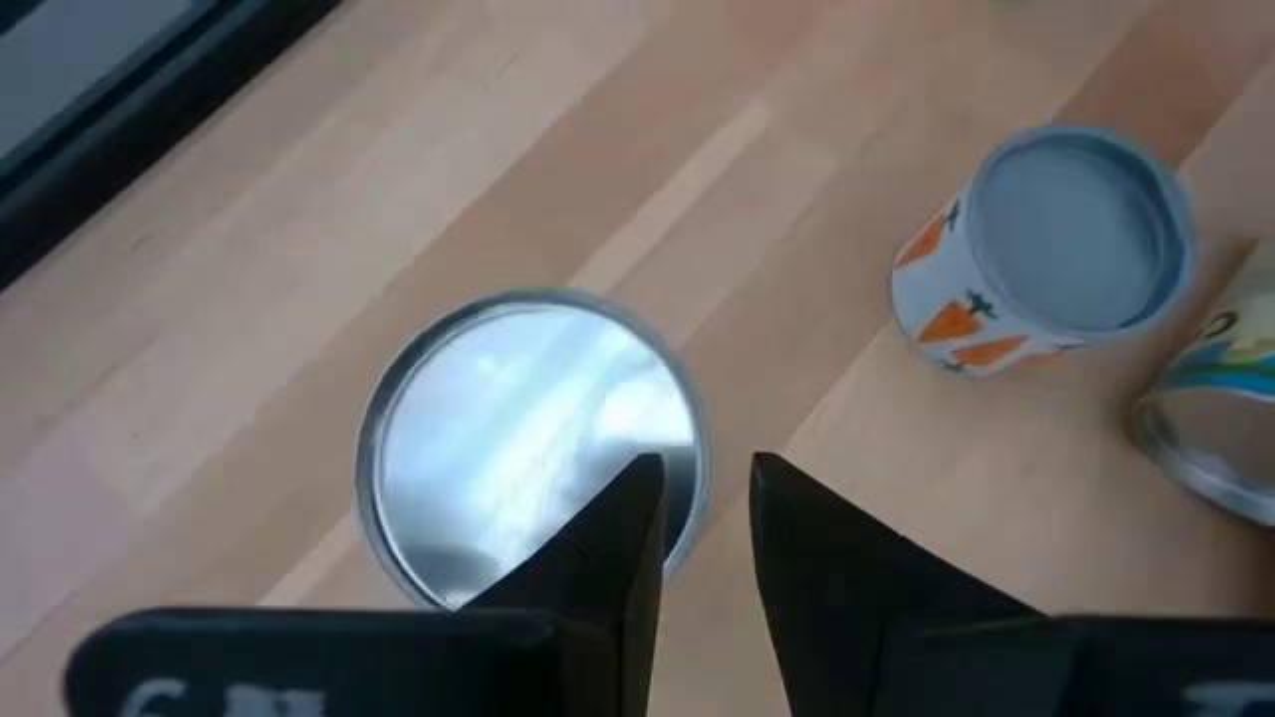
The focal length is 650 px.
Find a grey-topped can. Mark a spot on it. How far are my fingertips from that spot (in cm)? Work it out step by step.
Where the fingertips would meet: at (703, 477), depth ≈ 11.0 cm
Grey-topped can: at (1046, 267), depth ≈ 18.3 cm
Forward = object depth - fingertip depth = 18.3 - 11.0 = 7.3 cm
Right of the fingertips ≈ 10.6 cm
Down from the fingertips ≈ -4.7 cm
Total distance = √(forward² + right² + down²) = √(7.3² + 10.6² + (-4.7)²) = 13.7 cm
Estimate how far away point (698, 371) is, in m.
0.23
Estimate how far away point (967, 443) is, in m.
0.22
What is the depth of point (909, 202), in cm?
24.3
